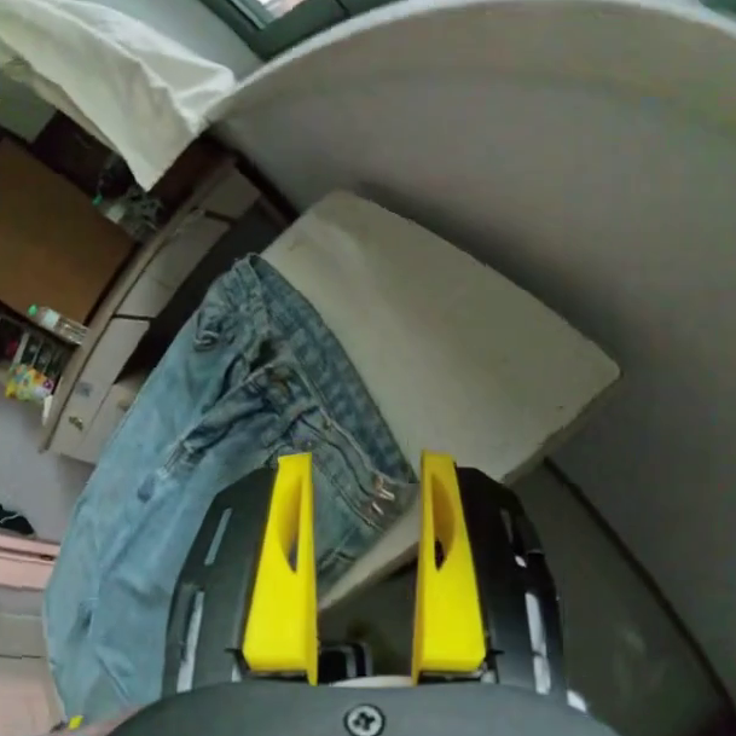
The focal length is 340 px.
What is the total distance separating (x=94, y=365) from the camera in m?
0.952

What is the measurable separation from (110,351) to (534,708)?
1.293 m

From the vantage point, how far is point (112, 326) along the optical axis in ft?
3.075

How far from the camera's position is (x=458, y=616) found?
0.055 m

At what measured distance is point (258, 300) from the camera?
15.88 inches

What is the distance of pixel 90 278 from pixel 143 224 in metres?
0.267

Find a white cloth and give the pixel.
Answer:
(104, 70)

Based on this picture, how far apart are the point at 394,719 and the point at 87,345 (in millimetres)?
1319

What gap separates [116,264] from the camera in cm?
98.5

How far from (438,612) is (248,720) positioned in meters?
0.042

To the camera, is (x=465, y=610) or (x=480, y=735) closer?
(x=480, y=735)

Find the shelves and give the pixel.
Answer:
(19, 227)

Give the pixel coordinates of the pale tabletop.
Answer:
(467, 348)

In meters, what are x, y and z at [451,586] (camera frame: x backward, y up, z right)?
(-0.062, -0.046, 0.019)

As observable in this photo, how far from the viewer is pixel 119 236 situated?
0.943 metres

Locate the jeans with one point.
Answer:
[189,433]

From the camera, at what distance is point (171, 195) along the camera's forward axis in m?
0.970

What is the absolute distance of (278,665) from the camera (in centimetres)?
4.6

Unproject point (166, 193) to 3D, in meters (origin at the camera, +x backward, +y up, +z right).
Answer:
(-0.961, 0.604, -0.639)
